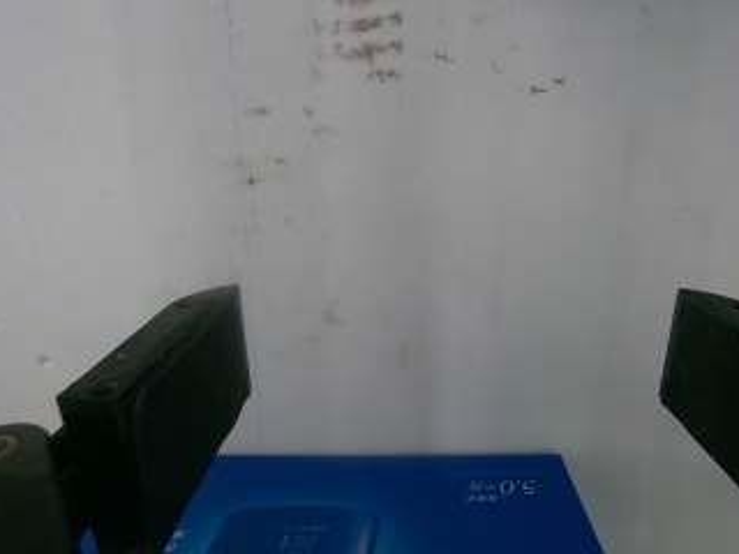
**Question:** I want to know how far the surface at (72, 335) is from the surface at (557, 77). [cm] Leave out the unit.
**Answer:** 26.9

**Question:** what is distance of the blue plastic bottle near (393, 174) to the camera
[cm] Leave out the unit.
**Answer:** blue plastic bottle not visible

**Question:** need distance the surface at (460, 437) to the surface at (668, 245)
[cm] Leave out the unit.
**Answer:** 14.0

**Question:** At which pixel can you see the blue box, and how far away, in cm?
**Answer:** (377, 511), 22.4cm

